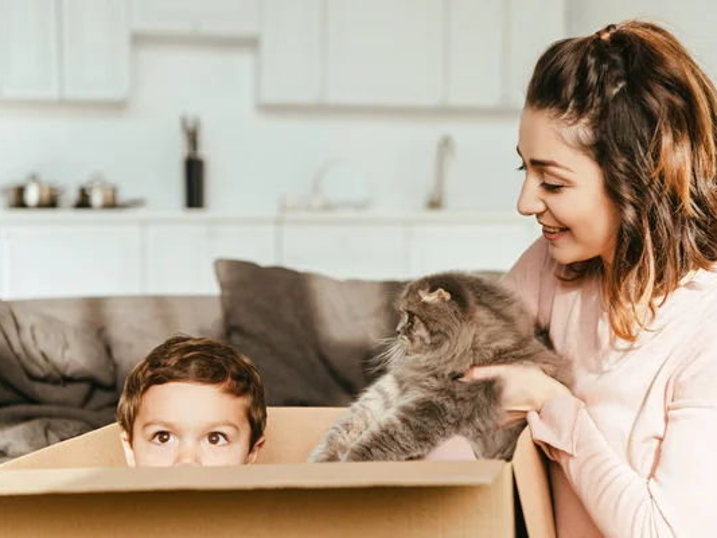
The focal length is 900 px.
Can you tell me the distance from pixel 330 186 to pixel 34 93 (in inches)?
68.5

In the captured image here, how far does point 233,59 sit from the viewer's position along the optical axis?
5453mm

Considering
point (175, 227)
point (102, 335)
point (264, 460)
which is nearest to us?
point (264, 460)

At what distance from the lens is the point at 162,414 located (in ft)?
4.45

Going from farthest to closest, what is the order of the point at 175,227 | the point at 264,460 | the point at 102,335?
the point at 175,227 → the point at 102,335 → the point at 264,460

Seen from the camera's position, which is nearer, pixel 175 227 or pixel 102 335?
pixel 102 335

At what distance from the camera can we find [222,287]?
92.7 inches

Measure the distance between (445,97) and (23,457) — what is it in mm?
4643

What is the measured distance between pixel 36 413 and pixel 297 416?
884 mm

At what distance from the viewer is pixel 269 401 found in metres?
2.18

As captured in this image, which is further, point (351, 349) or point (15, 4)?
point (15, 4)

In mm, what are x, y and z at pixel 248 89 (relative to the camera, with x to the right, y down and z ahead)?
(-669, -1090, 5472)

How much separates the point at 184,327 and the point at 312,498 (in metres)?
1.47

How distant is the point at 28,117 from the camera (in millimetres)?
5230

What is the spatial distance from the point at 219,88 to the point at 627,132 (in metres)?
4.48

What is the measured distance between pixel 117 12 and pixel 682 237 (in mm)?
4363

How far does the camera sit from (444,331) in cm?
144

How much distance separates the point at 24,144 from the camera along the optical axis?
526 cm

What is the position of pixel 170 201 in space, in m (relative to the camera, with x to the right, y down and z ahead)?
(-1.13, -0.41, 5.41)

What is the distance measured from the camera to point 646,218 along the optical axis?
1.26m

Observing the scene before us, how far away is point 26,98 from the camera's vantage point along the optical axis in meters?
4.99

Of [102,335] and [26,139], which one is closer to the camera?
[102,335]

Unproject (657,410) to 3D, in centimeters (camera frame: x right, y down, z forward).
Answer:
(40, 19, 121)
